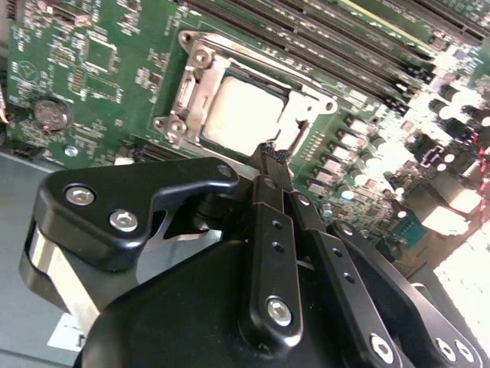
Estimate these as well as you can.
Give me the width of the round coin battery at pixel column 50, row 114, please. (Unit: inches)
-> 0.9 in
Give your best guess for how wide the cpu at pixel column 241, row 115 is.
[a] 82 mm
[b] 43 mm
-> b
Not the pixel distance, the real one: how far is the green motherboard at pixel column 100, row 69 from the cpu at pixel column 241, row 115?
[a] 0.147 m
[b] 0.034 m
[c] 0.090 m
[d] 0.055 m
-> c
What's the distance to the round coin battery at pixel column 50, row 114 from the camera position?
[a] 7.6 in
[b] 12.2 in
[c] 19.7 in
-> a
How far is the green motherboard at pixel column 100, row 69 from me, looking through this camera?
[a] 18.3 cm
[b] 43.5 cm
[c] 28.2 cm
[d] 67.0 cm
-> a
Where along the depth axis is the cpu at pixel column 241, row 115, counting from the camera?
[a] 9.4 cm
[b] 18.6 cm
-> b
